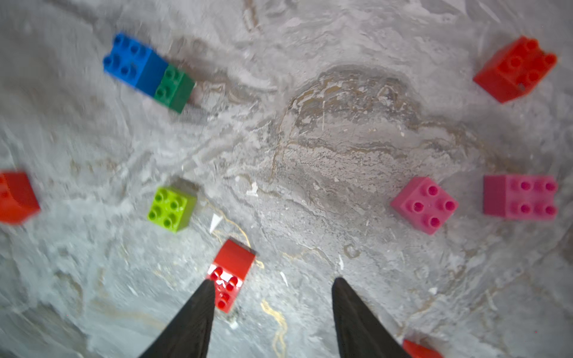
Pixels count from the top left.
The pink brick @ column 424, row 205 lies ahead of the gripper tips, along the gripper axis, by 7 cm.
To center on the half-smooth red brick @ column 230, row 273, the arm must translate left.
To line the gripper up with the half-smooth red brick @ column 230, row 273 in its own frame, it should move 4 cm left and 6 cm down.
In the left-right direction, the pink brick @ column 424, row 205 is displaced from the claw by 12 cm right.
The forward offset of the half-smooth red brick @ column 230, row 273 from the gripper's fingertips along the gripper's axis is 6 cm.
